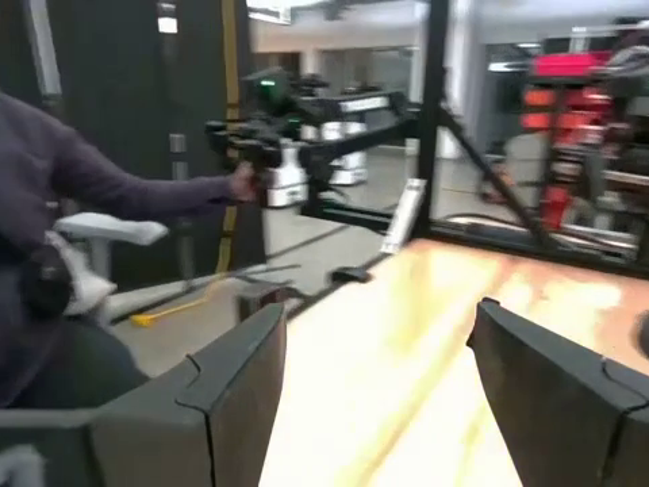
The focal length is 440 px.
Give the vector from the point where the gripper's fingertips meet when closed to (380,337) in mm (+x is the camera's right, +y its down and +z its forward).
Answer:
(47, 82, 360)

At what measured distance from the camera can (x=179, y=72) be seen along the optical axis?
6.850 ft

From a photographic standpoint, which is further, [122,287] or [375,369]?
[122,287]

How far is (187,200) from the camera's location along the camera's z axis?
800 millimetres

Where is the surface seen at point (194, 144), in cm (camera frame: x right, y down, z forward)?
(-65.1, -49.7, 220.3)

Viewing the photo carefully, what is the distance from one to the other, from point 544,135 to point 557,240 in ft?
6.21

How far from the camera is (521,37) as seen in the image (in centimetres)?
447.8

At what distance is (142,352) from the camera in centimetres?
178.6

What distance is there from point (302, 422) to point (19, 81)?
6.296ft

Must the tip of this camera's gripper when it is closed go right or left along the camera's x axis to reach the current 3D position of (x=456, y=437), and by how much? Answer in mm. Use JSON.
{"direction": "right", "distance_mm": 88}

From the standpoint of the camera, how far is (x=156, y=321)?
2023mm

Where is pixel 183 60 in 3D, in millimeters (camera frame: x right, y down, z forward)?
(-672, -873, 2092)

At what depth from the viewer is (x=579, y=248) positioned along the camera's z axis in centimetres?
67.8

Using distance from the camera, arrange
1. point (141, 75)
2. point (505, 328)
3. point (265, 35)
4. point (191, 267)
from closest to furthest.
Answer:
point (505, 328), point (141, 75), point (191, 267), point (265, 35)

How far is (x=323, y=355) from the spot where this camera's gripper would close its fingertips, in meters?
0.34

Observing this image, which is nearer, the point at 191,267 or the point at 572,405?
the point at 572,405

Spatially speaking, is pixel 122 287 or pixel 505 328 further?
pixel 122 287

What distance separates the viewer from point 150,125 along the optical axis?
6.741 ft

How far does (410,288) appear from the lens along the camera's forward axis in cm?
59.0

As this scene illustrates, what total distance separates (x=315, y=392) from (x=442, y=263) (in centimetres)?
36.7

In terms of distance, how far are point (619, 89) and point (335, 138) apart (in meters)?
0.47

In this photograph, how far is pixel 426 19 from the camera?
2.251 ft

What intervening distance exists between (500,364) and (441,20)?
715 millimetres

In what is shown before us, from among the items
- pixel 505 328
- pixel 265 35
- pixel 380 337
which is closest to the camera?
pixel 505 328

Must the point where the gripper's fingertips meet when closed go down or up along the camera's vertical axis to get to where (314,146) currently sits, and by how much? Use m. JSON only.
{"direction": "up", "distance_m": 0.207}

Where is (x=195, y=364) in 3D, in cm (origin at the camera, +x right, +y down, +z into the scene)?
(-2.1, 2.0, 7.3)

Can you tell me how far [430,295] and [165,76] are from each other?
1.93 metres
